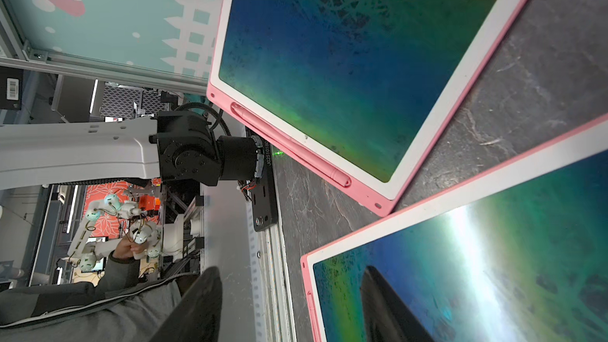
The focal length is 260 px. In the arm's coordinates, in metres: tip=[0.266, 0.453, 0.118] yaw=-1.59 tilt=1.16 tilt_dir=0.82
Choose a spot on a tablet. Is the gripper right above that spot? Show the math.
Tablet: pixel (371, 7)
Going straight down, the gripper lands at: (454, 257)
Gap right in the image ~ -0.011 m
Gap up in the image ~ 0.138 m
Image right, in the arm's axes = (cos(yaw), sin(yaw)) = (cos(-1.59), sin(-1.59)) = (-0.019, -1.000)
Image up, in the arm's axes = (-sin(yaw), cos(yaw)) = (1.000, -0.019)
Move = gap right * image right + gap up * image up = -0.011 * (-0.019, -1.000) + 0.138 * (1.000, -0.019) = (0.138, 0.008) m
Goal = tip + move = (0.266, 0.453) + (0.138, 0.008) = (0.404, 0.461) m
Distance to move = sqrt(0.138**2 + 0.008**2) = 0.138 m
Lined up (within 0.02 m)? 0.138 >= 0.02, so no
